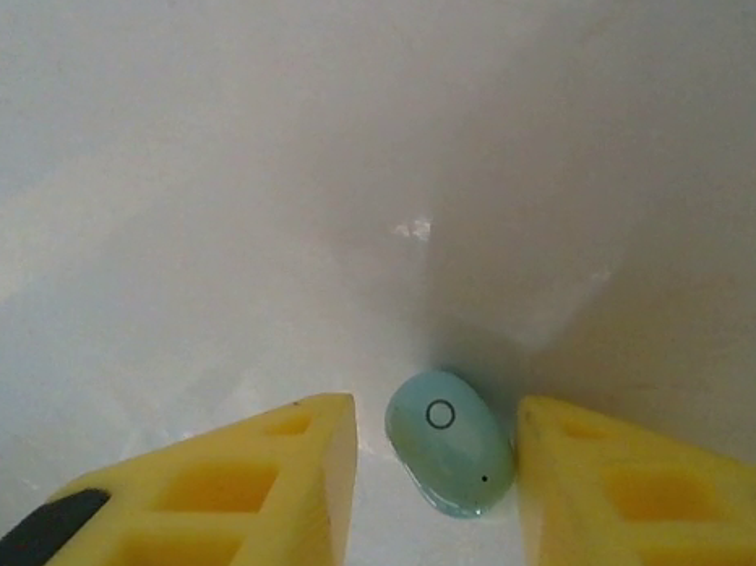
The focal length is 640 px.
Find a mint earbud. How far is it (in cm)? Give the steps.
Location: (450, 443)
Endpoints: (408, 379), (494, 507)
Apparent size = √((494 − 408)² + (507 − 379)²) = 154 px
True size ≈ 2.2 cm
Depth = focal length × true size ÷ apparent size = 640 × 2.2 ÷ 154 = 9.1 cm
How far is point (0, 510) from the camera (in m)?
0.296
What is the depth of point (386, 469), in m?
0.123
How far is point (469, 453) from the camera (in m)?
0.090
